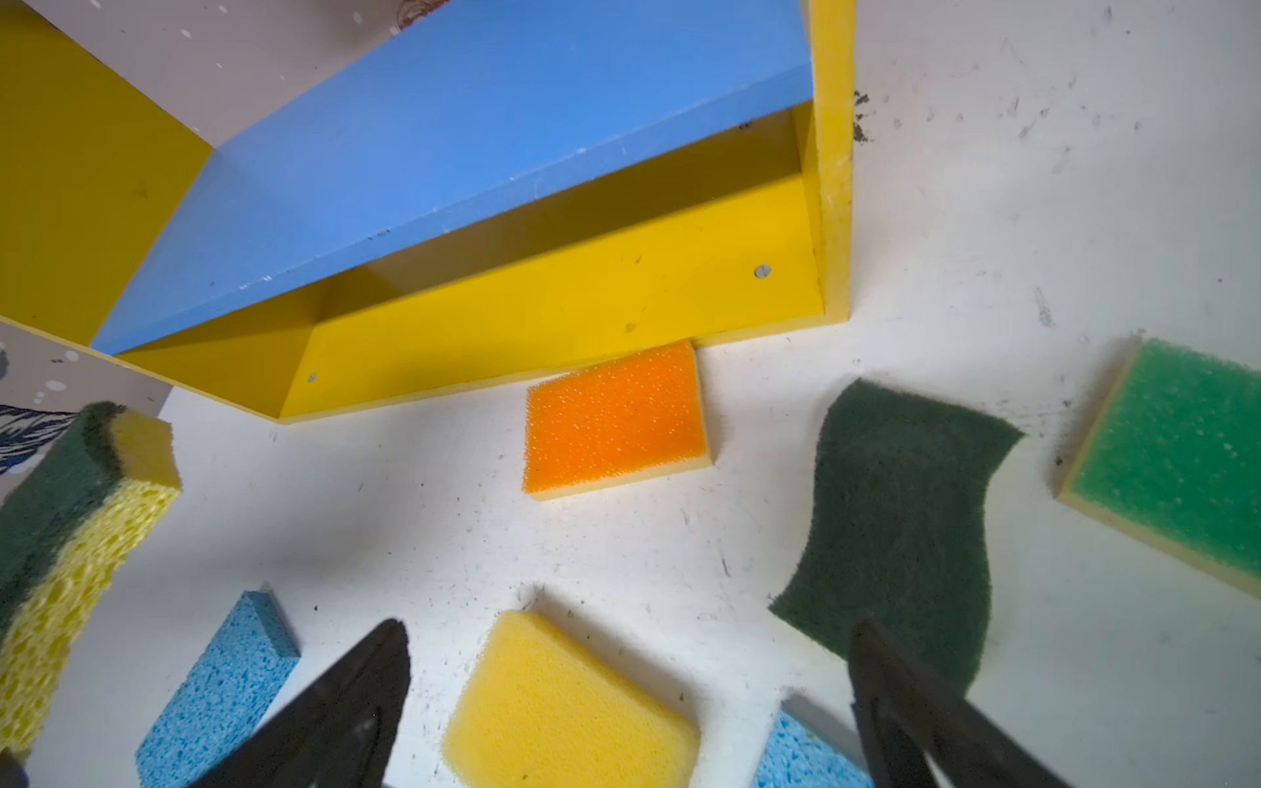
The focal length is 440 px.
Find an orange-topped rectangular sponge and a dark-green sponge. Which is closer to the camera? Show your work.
Orange-topped rectangular sponge: pixel (615, 425), depth ≈ 26.2 cm
Dark-green sponge: pixel (908, 458), depth ≈ 19.1 cm
Compare the depths: 19.1 < 26.2
Closer to the camera: dark-green sponge
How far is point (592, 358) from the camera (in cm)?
30.1
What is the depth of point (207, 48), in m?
0.524
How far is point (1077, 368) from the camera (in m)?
0.199
